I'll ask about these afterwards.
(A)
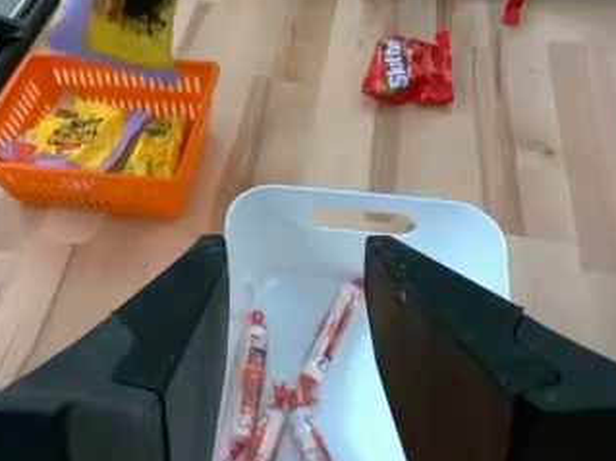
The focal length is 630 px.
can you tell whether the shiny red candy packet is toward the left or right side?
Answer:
right
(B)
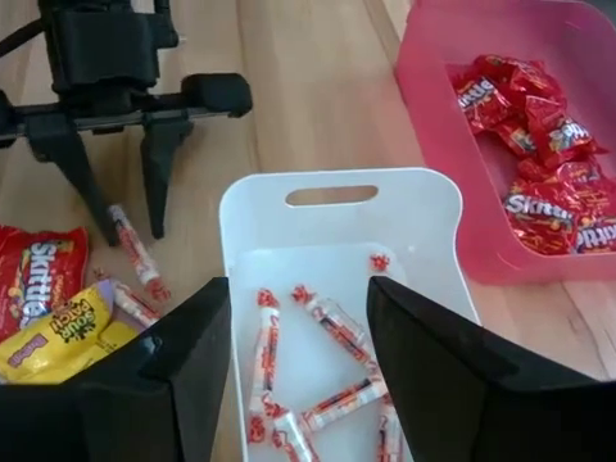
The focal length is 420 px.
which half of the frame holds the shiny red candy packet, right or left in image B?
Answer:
right
